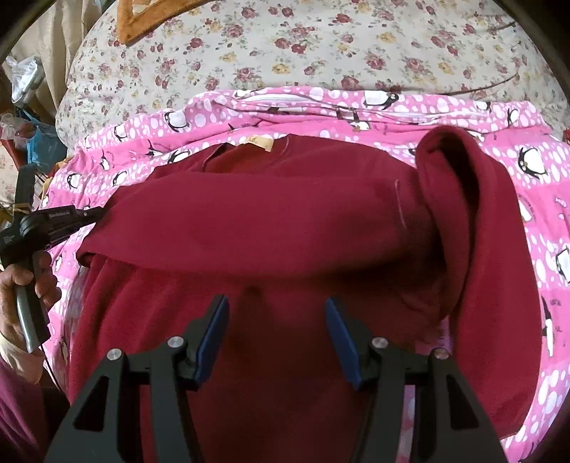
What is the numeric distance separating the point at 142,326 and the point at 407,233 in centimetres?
20.8

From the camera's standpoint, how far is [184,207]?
18.2 centimetres

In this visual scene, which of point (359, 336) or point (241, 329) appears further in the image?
point (241, 329)

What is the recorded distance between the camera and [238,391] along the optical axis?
11.2 centimetres

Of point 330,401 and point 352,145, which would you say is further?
point 352,145

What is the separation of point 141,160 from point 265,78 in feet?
1.00

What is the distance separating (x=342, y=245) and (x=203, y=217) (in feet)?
0.36

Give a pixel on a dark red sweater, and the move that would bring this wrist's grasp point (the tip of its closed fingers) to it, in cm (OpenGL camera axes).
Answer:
[285,228], offset (0.6, 4.7, -2.0)

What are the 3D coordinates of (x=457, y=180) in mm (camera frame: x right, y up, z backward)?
(126, 43, -107)

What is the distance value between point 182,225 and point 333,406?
0.17 meters

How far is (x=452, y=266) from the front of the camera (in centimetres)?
9.7

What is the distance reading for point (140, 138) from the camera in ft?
1.14

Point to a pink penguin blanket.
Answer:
[534, 213]

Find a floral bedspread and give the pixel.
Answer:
(320, 46)

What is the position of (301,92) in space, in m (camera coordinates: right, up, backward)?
(0.035, 0.204, -0.242)

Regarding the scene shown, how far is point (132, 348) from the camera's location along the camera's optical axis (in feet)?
0.45

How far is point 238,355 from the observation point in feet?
0.41

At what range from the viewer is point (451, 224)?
10.3 centimetres

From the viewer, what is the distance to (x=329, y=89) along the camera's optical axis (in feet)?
0.78

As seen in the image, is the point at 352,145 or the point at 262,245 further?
the point at 352,145
